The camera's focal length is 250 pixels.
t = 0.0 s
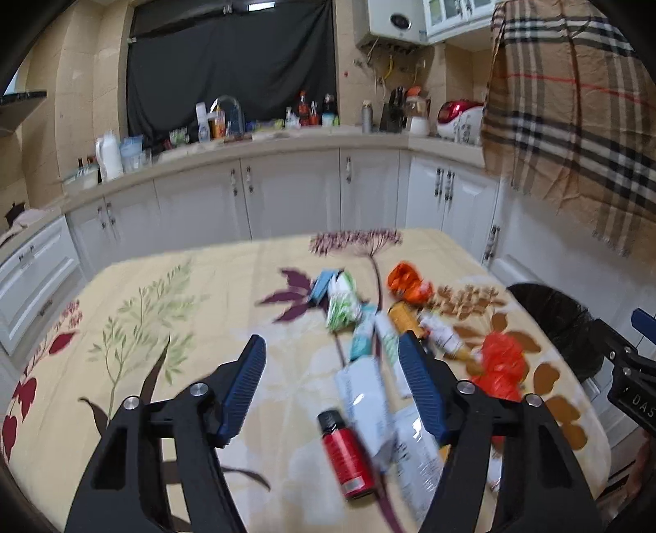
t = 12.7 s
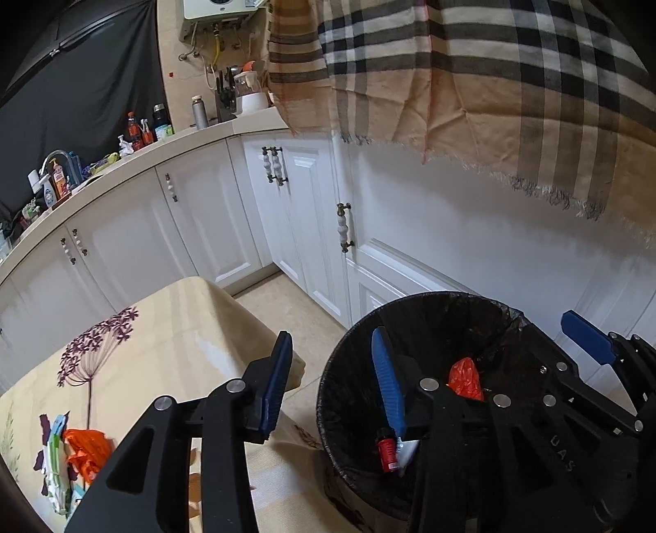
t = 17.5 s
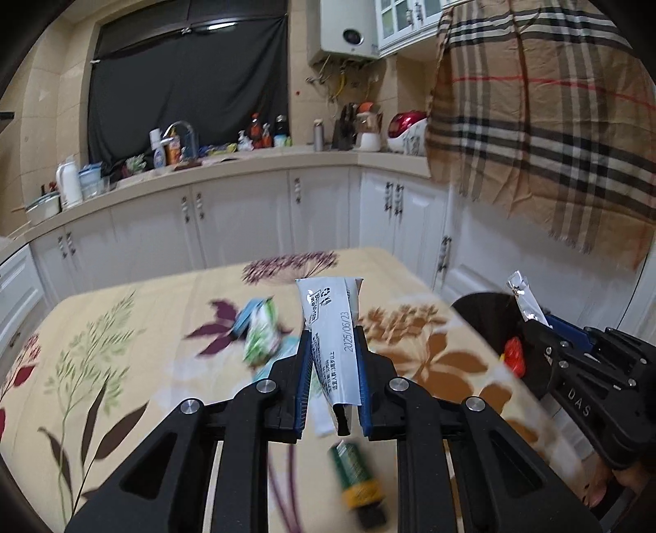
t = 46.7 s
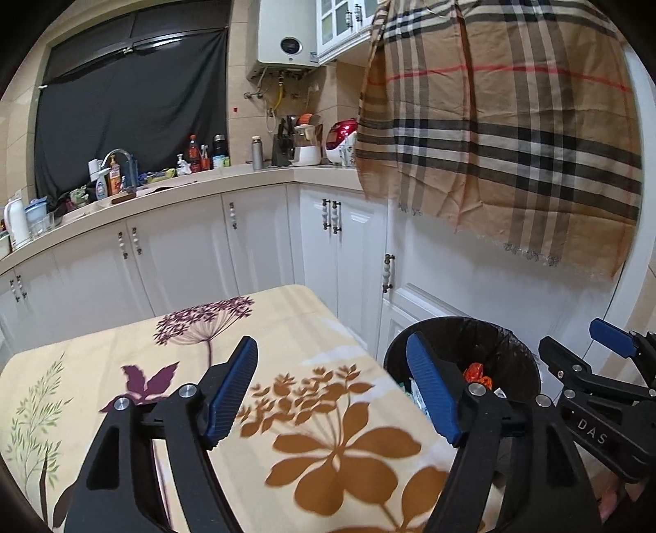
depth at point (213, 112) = 48 inches
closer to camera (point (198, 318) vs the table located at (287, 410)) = the table located at (287, 410)
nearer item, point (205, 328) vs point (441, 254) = point (205, 328)
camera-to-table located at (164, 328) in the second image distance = 8 inches
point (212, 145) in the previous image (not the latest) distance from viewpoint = 53 inches
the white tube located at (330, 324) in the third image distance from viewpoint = 4 inches
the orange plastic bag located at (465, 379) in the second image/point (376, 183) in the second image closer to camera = the orange plastic bag located at (465, 379) in the second image
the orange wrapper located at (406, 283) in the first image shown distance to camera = 11 inches
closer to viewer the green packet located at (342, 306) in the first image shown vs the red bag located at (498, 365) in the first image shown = the red bag
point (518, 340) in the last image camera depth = 14 inches
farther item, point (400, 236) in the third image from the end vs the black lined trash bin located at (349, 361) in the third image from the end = point (400, 236) in the third image from the end
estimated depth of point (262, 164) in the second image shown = 31 inches
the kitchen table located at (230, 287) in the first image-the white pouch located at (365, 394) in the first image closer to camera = the white pouch
